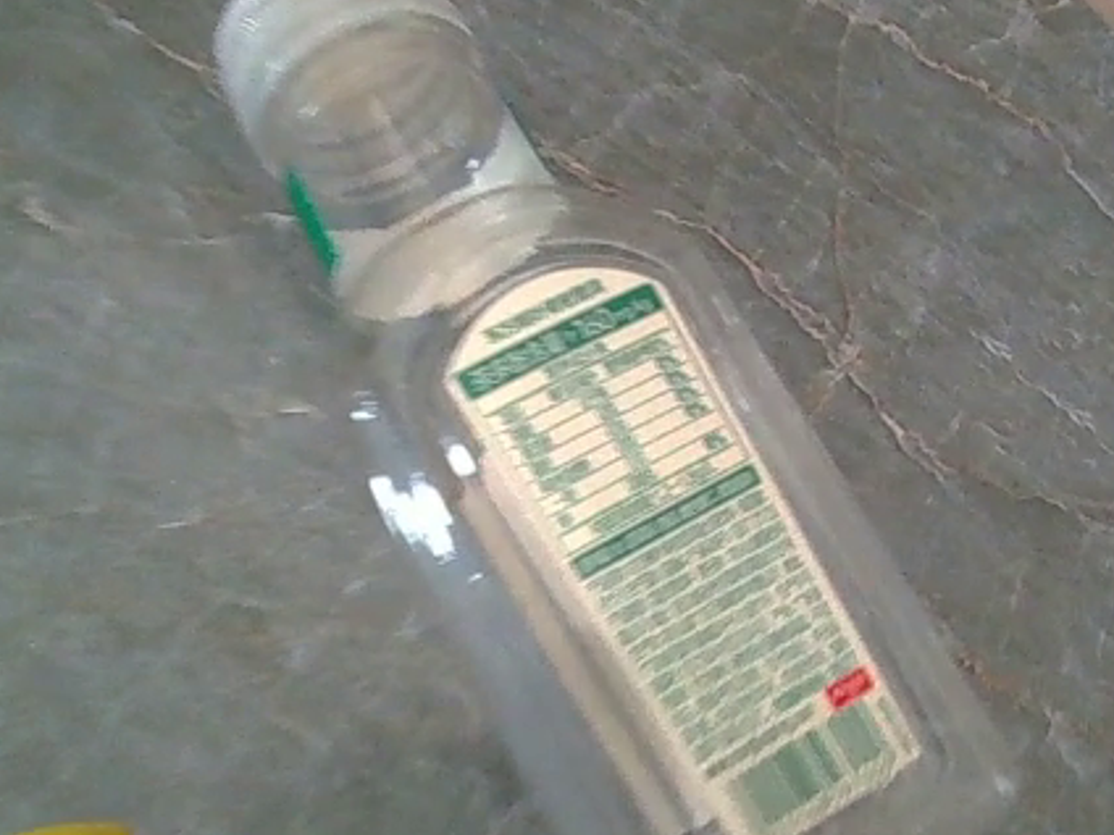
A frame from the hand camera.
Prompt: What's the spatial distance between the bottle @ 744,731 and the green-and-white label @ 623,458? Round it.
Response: 4 centimetres

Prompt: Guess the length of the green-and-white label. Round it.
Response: 8 centimetres

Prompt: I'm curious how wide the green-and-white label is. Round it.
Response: 3 centimetres

